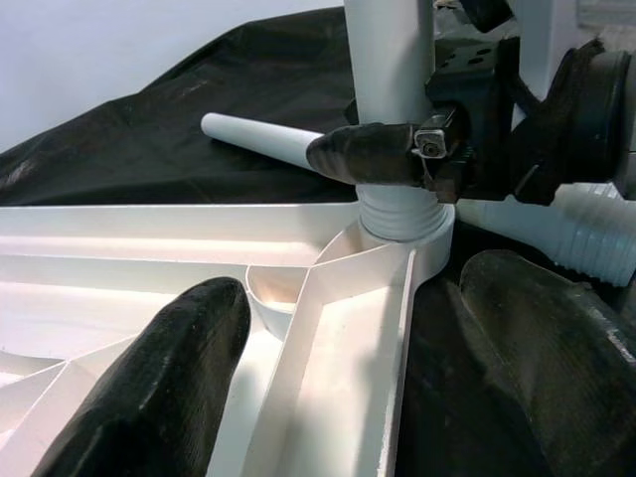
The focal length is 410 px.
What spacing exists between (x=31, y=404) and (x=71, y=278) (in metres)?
0.092

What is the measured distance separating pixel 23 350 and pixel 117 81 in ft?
1.304

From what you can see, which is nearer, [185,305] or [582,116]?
[185,305]

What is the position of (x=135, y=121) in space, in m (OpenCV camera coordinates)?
(-0.211, -0.134, 0.456)

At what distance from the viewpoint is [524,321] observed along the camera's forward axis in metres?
0.080

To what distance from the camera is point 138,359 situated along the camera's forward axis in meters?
0.064

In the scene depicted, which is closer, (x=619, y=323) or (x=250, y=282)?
(x=619, y=323)

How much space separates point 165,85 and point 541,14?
47.0cm

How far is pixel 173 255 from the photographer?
28.6 cm

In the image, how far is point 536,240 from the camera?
8.48 inches

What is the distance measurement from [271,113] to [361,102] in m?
0.238

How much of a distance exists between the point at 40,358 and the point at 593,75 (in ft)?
0.970

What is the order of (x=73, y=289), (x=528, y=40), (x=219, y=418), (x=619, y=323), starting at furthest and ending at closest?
1. (x=73, y=289)
2. (x=528, y=40)
3. (x=219, y=418)
4. (x=619, y=323)

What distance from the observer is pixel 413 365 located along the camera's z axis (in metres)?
0.206

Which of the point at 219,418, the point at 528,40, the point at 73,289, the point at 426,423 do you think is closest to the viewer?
the point at 219,418

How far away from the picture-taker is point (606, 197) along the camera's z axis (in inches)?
7.54

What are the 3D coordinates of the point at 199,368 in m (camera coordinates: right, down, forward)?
(-0.021, 0.023, 0.070)

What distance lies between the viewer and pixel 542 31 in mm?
125

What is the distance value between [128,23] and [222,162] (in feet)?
0.928

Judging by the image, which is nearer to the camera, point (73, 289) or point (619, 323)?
point (619, 323)

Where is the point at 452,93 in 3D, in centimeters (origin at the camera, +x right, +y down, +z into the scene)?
(4.8, -5.3, 14.7)

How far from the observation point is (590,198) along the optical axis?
19.4 cm

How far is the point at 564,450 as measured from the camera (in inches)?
2.70
